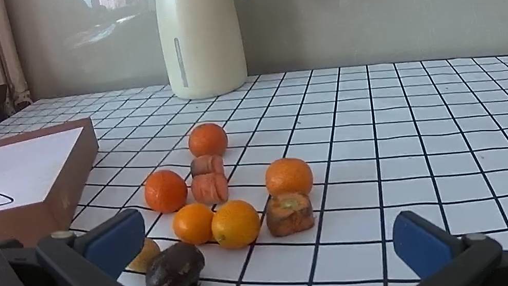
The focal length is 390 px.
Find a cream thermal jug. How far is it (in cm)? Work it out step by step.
Pixel: (200, 36)
Opposite edges: (157, 19), (234, 6)
Apparent span = √((234 − 157)² + (19 − 6)²) = 78 px
Real span ≈ 12.5 cm
Depth = focal length × real span / apparent span = 390 × 12.5 / 78 = 62.5 cm
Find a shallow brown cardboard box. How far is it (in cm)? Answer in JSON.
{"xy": [31, 222], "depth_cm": 28.0}
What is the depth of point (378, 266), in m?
0.230
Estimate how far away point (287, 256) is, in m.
0.255
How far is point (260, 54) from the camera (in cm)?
70.4
